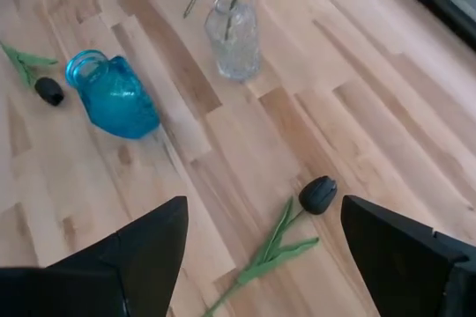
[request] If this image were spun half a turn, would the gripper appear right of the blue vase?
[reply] no
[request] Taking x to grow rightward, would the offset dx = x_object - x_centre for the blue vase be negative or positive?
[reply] negative
